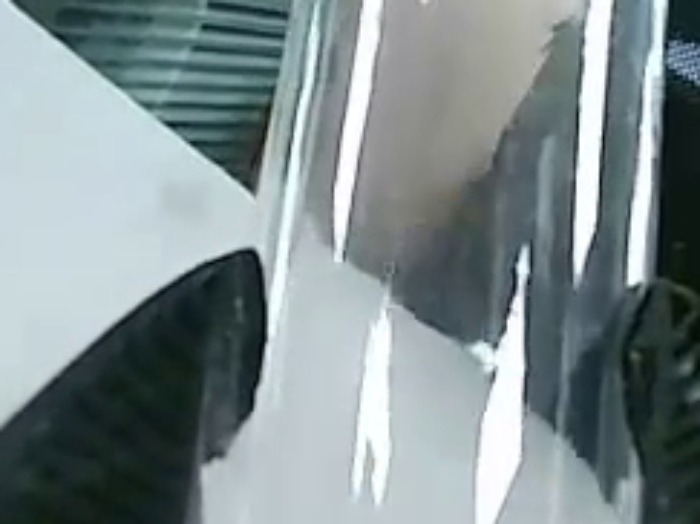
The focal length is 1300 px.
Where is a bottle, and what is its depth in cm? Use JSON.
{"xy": [427, 479], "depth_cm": 12.7}
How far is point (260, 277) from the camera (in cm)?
13.3
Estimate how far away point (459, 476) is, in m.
0.127
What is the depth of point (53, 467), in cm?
9.8
